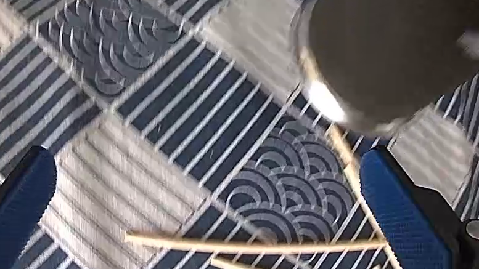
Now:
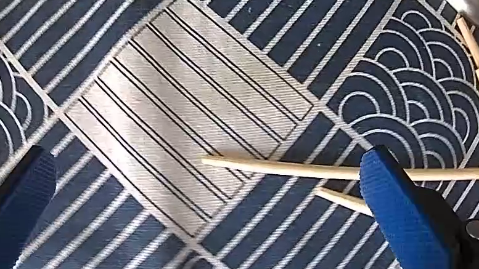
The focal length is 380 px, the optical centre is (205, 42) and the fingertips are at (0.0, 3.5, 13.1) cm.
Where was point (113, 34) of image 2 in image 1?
[59, 142]
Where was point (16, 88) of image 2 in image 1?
out of view
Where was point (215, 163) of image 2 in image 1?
[134, 239]
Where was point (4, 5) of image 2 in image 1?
out of view
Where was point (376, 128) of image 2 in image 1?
[257, 215]
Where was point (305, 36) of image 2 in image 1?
[202, 146]
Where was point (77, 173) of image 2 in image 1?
[33, 245]
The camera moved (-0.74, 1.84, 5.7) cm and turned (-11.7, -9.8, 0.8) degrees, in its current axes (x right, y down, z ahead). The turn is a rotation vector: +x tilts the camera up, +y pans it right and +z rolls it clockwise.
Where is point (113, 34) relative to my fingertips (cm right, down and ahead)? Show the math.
In image 1: (59, 142)
Lens distortion: too large to triangulate
Estimated depth ≈ 15.4 cm
Right of the camera = (x - centre x) × depth / focal length = (113 - 205) × 15.4 / 380 = -3.7 cm
Down from the camera = (y - centre y) × depth / focal length = (34 - 42) × 15.4 / 380 = -0.3 cm
Offset = (right, down, depth) - fingertips = (-3.7, -0.3, 15.4) - (0.0, 3.5, 13.1) = (-3.7, -3.8, 2.3) cm
Between the fingers? no
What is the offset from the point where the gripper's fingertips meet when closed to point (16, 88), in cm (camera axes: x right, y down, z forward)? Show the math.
In image 1: out of view, so can't triangulate
Estimated depth ≈ 14.7 cm
Right of the camera ≈ -8.0 cm
Down from the camera ≈ 1.9 cm
Offset = (right, down, depth) - fingertips = (-8.0, 1.9, 14.7) - (0.0, 3.5, 13.1) = (-8.0, -1.6, 1.6) cm
Between the fingers? no
